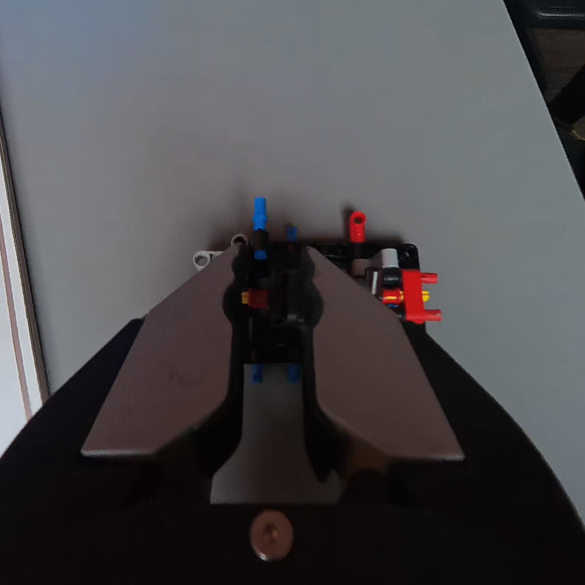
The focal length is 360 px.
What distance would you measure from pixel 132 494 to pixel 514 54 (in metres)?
0.296

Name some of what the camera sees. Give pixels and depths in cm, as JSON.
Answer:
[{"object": "table", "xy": [264, 63], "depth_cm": 19.7}]

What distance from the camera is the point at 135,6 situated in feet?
0.626

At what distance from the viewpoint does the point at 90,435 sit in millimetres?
66

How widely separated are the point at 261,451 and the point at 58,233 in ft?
0.438

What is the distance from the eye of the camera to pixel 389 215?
0.622 ft

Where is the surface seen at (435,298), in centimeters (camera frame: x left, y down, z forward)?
(-7.0, 0.3, 18.4)

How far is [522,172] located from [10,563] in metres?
0.255

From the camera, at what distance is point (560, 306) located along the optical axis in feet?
0.637

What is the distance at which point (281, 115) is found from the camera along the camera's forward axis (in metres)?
0.191

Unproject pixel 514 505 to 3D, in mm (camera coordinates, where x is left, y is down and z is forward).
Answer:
(-35, 33, 60)

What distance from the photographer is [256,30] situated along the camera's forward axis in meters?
0.200

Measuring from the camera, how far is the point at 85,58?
0.588 feet

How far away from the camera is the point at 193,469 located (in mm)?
69

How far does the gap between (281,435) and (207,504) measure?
0.109m
